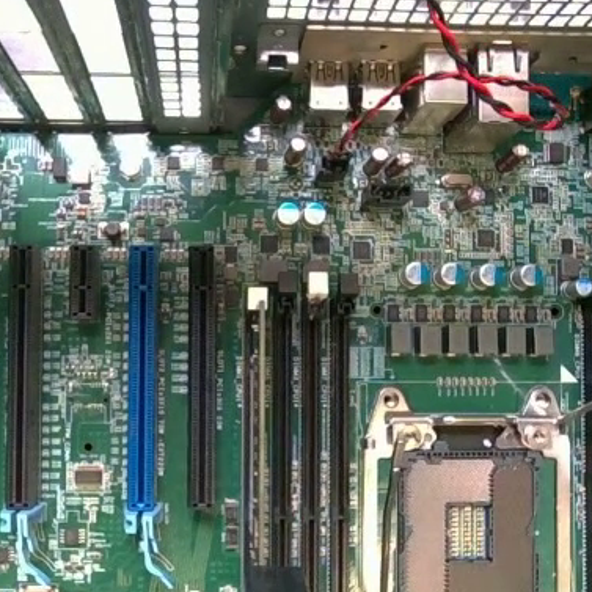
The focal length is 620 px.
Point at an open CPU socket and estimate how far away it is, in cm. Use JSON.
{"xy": [465, 520], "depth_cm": 22.1}
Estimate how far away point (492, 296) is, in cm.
22.4
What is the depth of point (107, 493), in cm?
21.7
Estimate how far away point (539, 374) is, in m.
0.224
